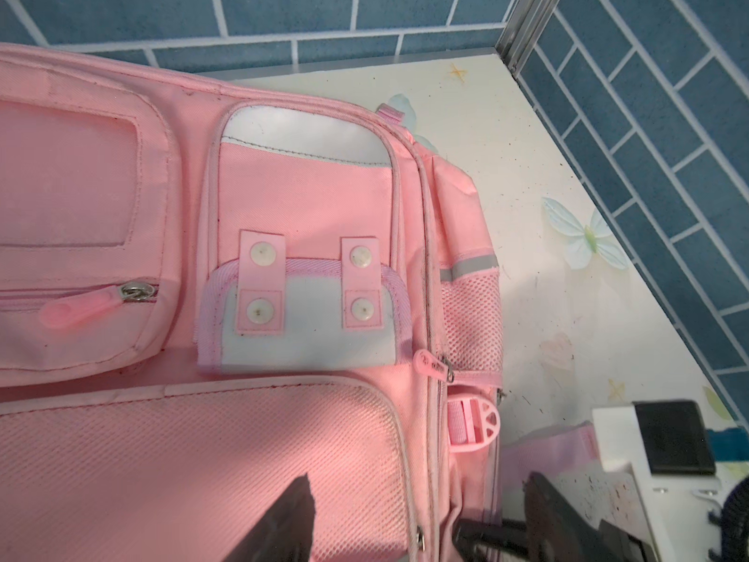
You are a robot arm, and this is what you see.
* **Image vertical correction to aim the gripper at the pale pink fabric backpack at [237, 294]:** up
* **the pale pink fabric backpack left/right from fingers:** 96 millimetres left
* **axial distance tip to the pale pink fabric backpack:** 90 millimetres
